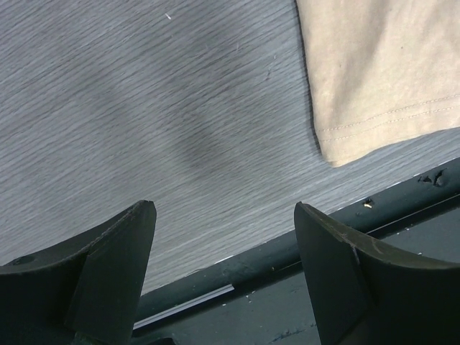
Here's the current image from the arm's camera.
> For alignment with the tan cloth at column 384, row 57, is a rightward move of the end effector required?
Yes.
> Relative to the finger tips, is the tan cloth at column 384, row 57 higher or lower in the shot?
Higher.
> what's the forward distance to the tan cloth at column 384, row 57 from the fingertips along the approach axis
About 8.1 centimeters.
